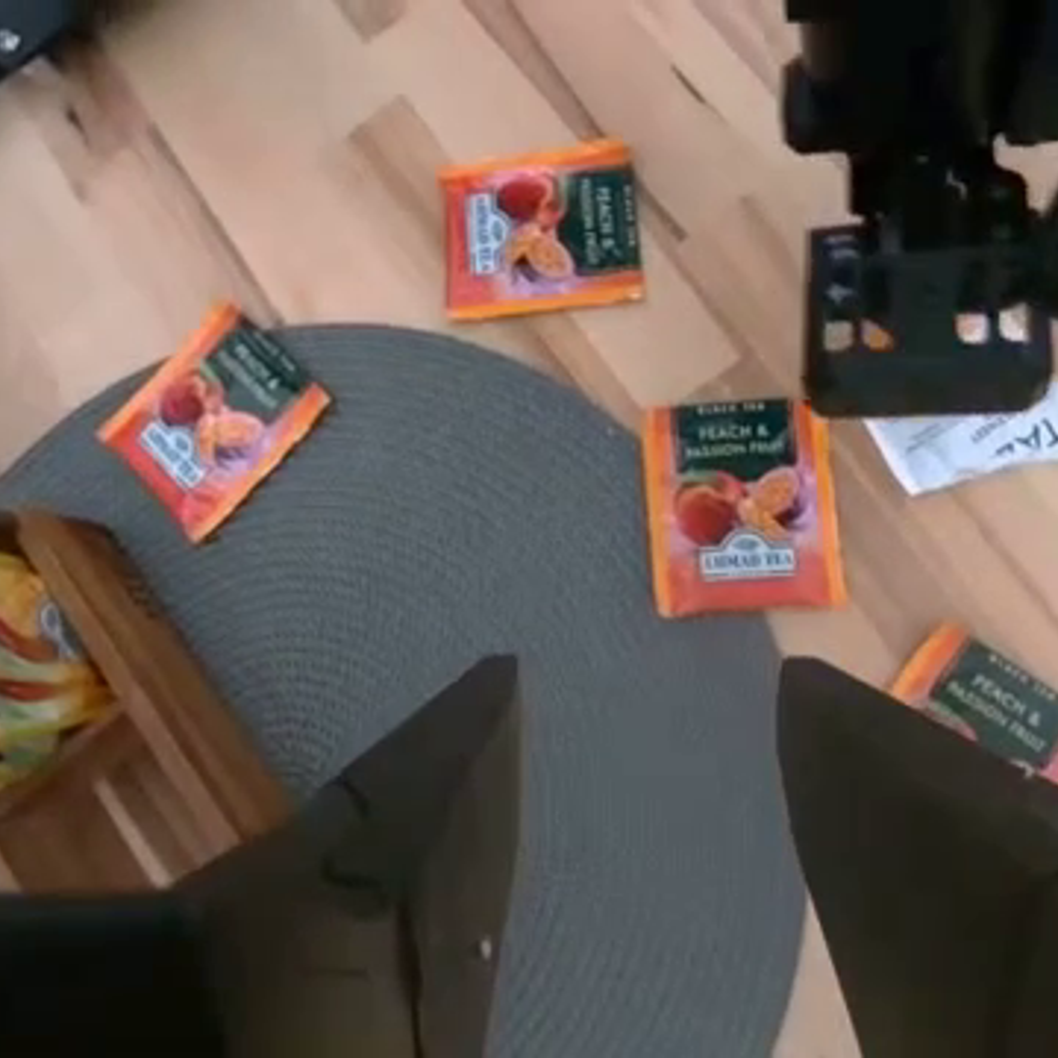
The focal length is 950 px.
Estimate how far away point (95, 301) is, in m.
0.40
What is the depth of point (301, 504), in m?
0.37
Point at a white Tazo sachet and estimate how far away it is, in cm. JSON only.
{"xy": [944, 451], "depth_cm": 32.7}
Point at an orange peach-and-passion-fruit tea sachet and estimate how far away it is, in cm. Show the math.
Position in the image: (218, 415)
Edge pixels: (148, 486), (283, 351)
Size in the image = sqrt((283 - 148)^2 + (486 - 351)^2) = 191 px
Actual size ≈ 7.5 cm
Depth = focal length * actual size / size in the image = 950 * 7.5 / 191 = 37.3 cm
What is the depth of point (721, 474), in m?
0.34
